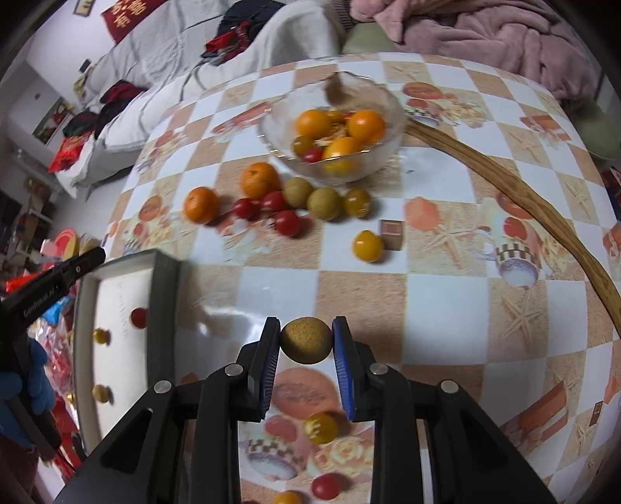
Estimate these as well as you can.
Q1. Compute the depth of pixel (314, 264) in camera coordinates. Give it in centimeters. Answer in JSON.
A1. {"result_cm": 18.4}

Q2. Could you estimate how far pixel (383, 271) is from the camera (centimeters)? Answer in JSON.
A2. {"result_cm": 16.6}

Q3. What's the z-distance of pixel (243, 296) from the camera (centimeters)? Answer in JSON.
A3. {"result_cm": 19.2}

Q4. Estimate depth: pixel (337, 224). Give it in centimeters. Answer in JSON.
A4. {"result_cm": 18.9}

